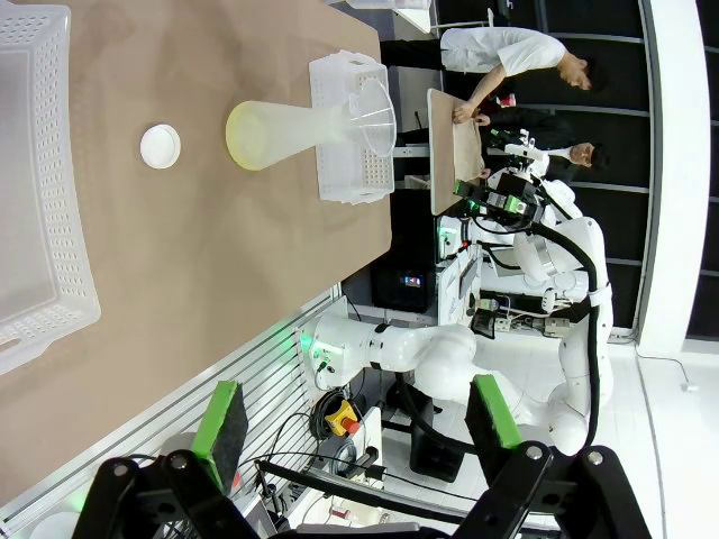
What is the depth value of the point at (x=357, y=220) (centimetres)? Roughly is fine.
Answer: 91 cm.
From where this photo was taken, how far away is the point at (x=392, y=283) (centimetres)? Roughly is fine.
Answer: 292 cm.
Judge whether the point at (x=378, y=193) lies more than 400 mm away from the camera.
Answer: Yes.
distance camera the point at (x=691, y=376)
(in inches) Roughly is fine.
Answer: 131 in.
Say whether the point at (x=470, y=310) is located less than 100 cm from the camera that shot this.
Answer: No.
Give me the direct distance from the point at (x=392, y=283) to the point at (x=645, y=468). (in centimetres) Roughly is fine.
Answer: 261 cm.
